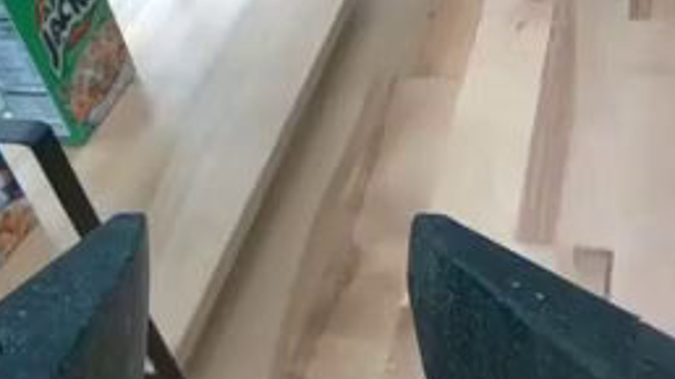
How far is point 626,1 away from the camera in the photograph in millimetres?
548

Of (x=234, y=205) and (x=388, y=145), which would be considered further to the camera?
(x=388, y=145)

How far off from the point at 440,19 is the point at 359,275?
0.714ft

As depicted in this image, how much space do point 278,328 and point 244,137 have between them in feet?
0.340

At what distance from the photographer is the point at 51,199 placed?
0.447m

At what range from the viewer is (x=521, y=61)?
0.525m

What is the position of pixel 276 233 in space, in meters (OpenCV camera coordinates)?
(-0.035, 0.023, 0.459)

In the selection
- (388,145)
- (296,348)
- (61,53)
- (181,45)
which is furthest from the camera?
(181,45)

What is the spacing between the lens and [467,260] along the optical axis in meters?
0.094

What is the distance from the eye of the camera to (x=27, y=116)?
1.535 feet

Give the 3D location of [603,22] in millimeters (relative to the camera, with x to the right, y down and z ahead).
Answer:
(158, -103, 537)

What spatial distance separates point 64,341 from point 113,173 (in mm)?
395

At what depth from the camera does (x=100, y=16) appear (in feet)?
1.558

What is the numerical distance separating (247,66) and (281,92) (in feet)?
0.128

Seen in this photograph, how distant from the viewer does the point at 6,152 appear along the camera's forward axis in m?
0.487

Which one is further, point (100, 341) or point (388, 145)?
point (388, 145)

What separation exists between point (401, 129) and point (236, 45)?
114mm

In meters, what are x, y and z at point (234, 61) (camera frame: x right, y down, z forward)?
(-0.064, -0.078, 0.508)

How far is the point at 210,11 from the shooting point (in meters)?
0.556

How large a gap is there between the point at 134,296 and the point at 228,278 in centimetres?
35.4

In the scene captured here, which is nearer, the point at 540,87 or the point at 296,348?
the point at 296,348

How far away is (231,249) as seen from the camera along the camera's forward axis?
15.85 inches

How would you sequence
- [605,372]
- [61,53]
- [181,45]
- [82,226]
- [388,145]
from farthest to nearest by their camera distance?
[181,45] > [388,145] > [61,53] > [82,226] > [605,372]
